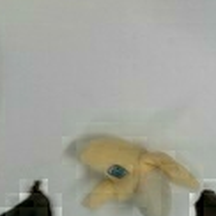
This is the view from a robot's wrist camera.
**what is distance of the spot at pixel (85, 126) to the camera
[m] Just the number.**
0.590

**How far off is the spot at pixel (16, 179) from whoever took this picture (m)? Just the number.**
0.576

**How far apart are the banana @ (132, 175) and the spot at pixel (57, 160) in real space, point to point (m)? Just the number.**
0.080

